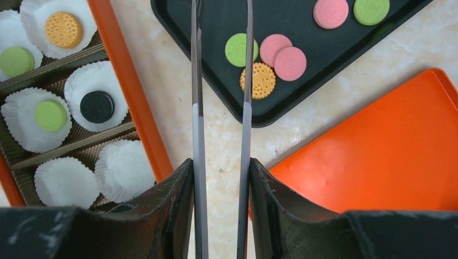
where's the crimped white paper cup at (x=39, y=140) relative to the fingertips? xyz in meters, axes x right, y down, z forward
(-0.277, -0.006, 0.193)

